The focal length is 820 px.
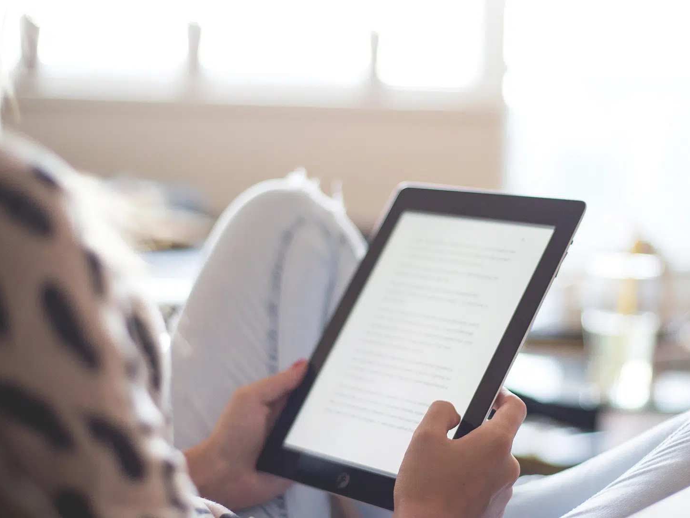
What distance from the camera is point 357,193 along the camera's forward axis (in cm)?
308

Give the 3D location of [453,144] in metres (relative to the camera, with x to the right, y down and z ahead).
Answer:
(0.42, -0.44, 3.19)

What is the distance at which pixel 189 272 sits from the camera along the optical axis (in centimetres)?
182

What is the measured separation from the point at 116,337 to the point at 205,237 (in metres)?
1.99

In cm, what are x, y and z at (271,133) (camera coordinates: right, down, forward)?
(-26, -45, 296)

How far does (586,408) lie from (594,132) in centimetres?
243

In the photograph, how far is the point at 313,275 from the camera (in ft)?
3.15

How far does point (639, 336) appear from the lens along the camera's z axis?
1685 millimetres

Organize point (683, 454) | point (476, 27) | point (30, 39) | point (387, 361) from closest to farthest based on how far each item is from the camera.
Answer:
point (683, 454), point (387, 361), point (30, 39), point (476, 27)

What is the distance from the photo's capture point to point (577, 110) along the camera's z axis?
11.6 feet

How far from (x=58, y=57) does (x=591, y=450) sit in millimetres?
2205

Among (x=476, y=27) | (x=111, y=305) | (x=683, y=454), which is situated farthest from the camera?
(x=476, y=27)

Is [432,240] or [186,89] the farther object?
[186,89]

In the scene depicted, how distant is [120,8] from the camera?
2.84m

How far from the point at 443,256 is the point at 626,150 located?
304 cm

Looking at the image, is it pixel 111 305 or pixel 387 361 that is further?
pixel 387 361

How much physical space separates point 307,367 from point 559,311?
1.92 meters

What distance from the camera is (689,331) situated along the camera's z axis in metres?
2.55

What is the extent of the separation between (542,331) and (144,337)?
5.48ft

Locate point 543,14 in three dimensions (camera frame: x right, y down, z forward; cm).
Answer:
(82, -101, 341)

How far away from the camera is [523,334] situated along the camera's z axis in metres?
0.70

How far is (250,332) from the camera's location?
37.2 inches

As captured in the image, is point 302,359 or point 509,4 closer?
point 302,359
